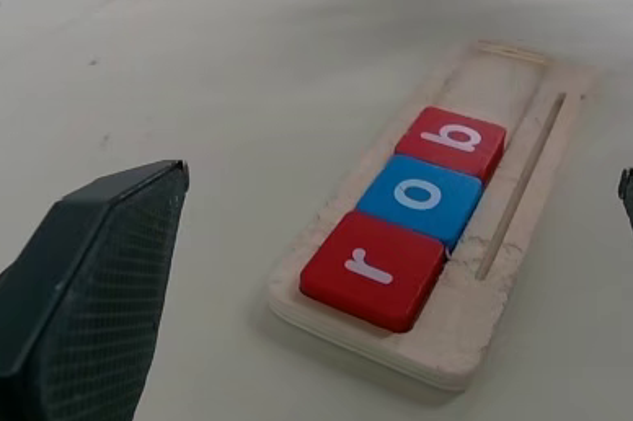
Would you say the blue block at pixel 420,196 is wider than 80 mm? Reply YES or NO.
NO
